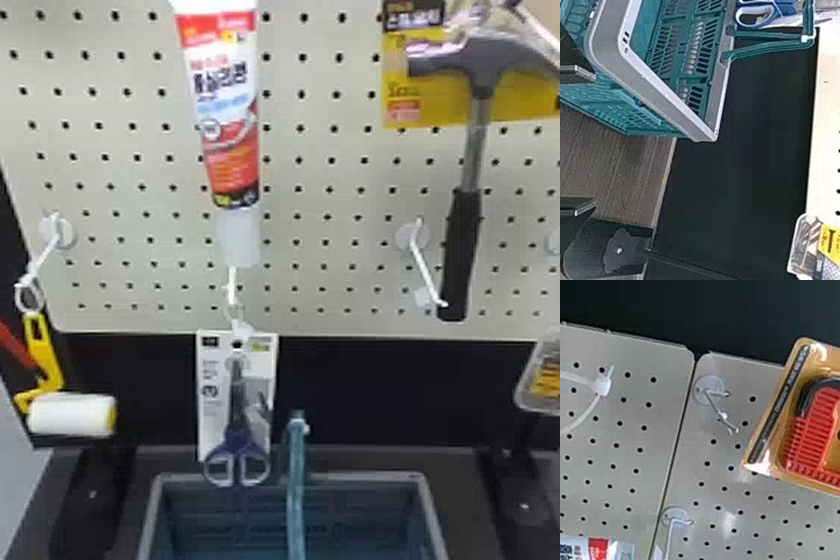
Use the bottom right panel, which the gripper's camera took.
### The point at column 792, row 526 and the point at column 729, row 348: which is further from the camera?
The point at column 792, row 526 is the more distant one.

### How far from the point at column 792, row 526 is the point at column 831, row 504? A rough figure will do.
approx 5 cm

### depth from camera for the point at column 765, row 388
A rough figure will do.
33 cm, roughly.

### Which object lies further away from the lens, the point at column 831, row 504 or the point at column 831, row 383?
The point at column 831, row 504 is the more distant one.

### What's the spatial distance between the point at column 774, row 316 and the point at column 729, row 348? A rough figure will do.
My estimate is 6 cm.

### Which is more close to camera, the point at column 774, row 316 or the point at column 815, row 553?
The point at column 774, row 316, I think.

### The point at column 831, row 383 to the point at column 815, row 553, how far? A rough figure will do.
It's about 27 cm.

